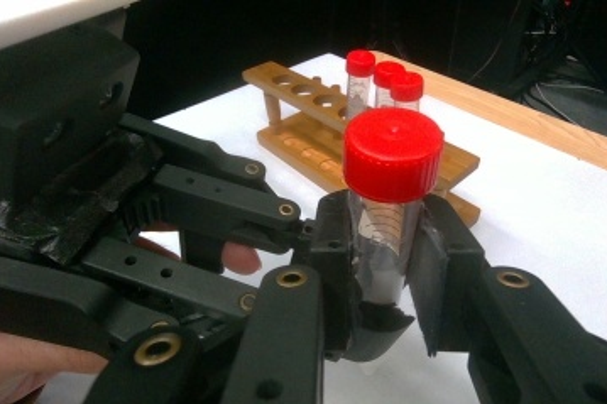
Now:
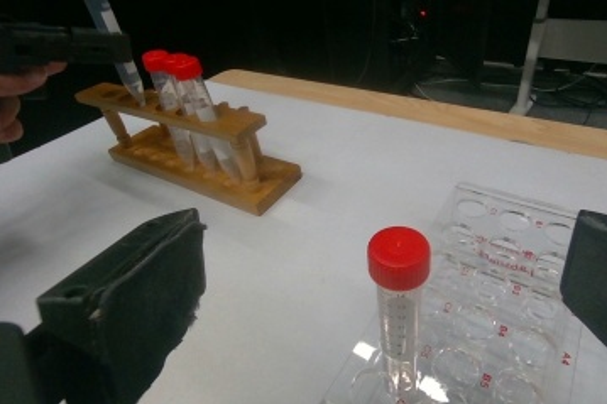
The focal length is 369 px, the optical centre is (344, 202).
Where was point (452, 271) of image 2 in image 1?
out of view
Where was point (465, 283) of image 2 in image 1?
out of view
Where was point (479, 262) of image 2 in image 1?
out of view
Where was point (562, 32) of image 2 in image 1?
out of view
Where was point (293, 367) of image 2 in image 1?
out of view
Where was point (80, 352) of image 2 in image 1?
on the gripper
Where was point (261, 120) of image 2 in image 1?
[474, 164]
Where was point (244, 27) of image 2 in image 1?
out of view
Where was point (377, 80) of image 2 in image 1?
[499, 74]
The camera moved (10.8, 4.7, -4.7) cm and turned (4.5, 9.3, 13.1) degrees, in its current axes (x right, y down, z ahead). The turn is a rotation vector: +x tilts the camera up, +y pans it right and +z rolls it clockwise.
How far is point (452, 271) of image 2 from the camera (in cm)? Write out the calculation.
Same point in image 1: out of view, so can't triangulate
Depth by eye ≈ 18.5 cm
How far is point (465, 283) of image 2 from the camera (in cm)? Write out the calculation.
Same point in image 1: out of view, so can't triangulate
Depth by eye ≈ 17.8 cm
